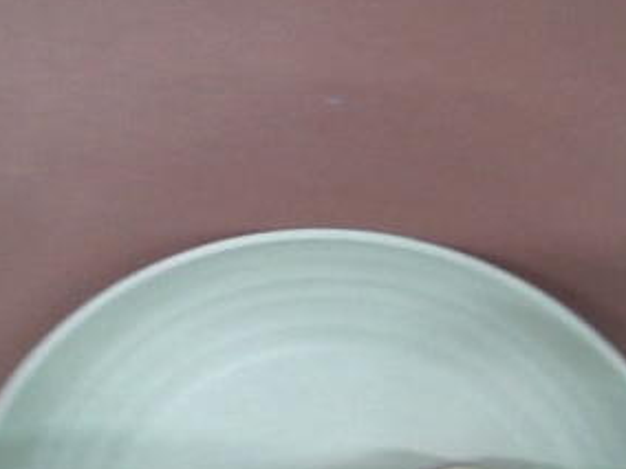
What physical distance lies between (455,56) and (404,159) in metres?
0.034

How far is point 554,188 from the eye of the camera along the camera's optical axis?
0.830ft

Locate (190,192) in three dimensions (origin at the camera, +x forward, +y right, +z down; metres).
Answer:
(0.264, -0.037, -0.012)

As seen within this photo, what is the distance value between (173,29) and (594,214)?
0.452ft

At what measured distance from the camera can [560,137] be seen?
0.252 m

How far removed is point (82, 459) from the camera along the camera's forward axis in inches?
10.26

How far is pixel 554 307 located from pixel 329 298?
0.211ft

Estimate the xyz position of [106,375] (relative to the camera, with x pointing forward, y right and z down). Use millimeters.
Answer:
(256, -62, 43)

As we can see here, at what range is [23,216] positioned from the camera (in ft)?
0.886

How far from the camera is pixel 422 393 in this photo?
25.5cm

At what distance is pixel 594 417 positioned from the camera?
24.2 cm

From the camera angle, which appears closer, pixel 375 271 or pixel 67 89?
pixel 375 271

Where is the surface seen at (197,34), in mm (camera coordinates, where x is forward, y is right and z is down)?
(261, -35, -60)

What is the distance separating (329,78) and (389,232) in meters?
0.049

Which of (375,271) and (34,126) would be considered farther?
(34,126)

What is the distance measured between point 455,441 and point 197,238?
0.100 meters

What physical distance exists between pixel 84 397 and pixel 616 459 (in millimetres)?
159

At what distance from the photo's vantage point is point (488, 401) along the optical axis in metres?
0.251

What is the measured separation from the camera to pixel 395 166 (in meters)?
0.257

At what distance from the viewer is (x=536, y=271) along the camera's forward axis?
255 millimetres
